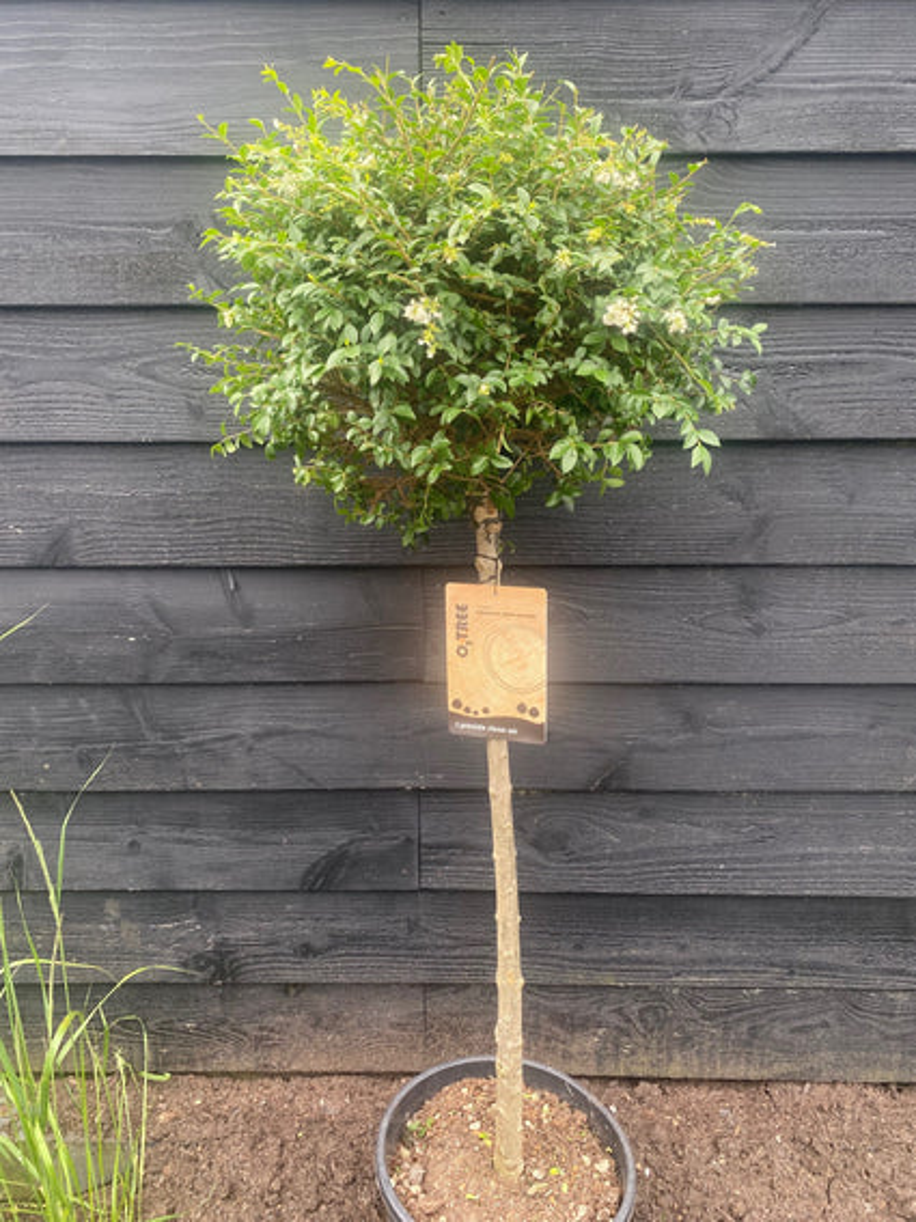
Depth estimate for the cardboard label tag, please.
1.07 metres
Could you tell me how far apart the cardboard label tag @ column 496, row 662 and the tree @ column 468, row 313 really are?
0.35 metres
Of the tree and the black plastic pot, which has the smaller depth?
the tree
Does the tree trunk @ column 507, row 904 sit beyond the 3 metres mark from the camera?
no
